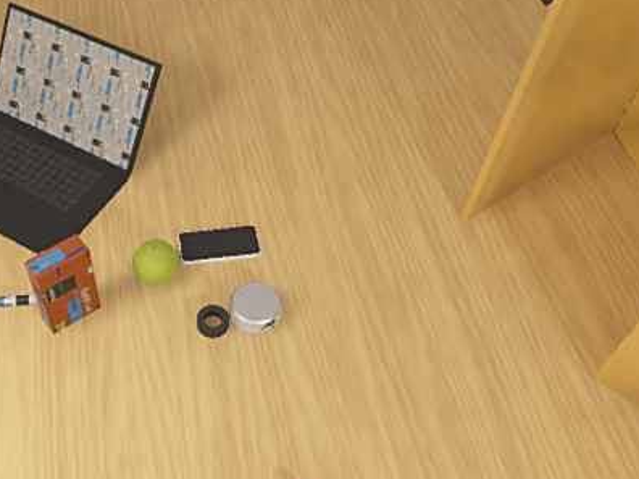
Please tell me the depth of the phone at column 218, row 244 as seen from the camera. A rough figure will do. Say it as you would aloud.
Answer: One hundred thirty-six centimetres.
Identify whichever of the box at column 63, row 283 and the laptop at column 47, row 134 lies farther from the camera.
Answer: The laptop.
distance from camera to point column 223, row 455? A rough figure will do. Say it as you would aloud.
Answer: One hundred twelve centimetres.
